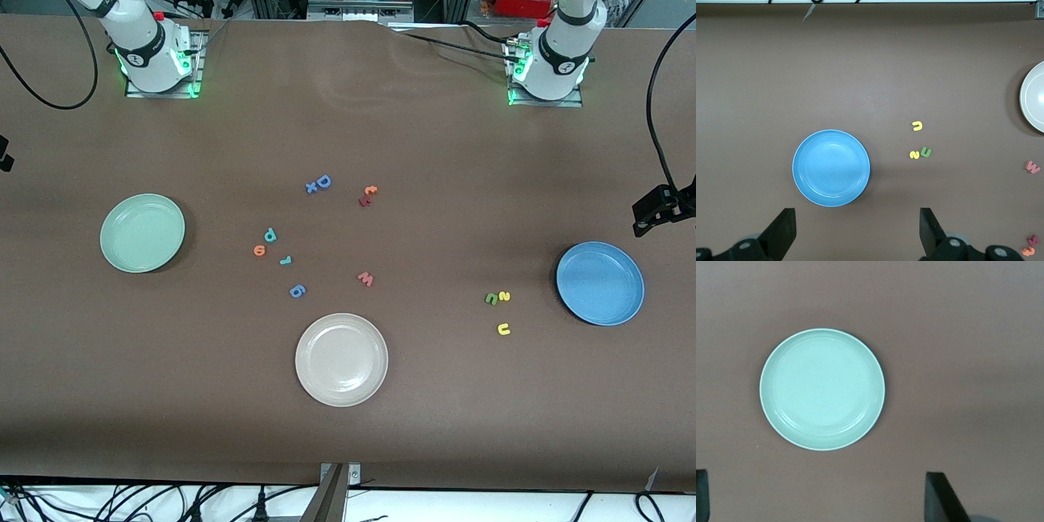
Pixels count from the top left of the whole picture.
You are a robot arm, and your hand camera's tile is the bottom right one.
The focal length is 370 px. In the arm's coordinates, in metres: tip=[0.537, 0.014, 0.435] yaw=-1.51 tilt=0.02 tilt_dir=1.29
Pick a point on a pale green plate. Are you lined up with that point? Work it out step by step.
Pale green plate: at (823, 390)
Where the gripper would land: (841, 354)
Error right in the image ~ -0.030 m
Error up in the image ~ -0.058 m
Image right, in the arm's axes = (cos(yaw), sin(yaw)) = (cos(-1.51), sin(-1.51)) = (0.061, -0.998)
Image up, in the arm's axes = (-sin(yaw), cos(yaw)) = (0.998, 0.061)
Move = error right * image right + error up * image up = -0.030 * (0.061, -0.998) + (-0.058) * (0.998, 0.061) = (-0.060, 0.026) m
Goal = tip + move = (0.537, 0.014) + (-0.060, 0.026) = (0.477, 0.040) m
Distance to move = sqrt((-0.060)**2 + 0.026**2) = 0.065 m
Lined up (within 0.02 m)? 0.065 >= 0.02, so no
